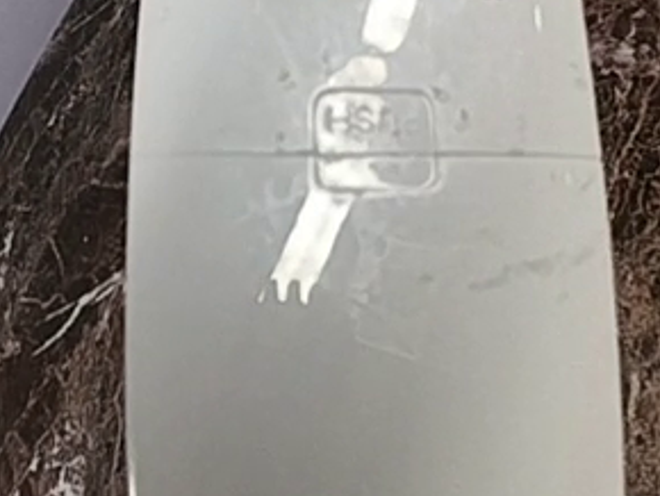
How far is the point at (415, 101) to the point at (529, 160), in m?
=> 0.014m
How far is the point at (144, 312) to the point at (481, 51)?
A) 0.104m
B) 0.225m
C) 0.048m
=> C
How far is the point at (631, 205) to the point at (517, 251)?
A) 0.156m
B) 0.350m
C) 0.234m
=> C
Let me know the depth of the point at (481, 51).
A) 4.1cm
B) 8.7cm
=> B
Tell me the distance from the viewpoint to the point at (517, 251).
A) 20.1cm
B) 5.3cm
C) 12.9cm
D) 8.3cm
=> D
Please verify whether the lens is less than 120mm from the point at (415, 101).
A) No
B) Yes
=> B
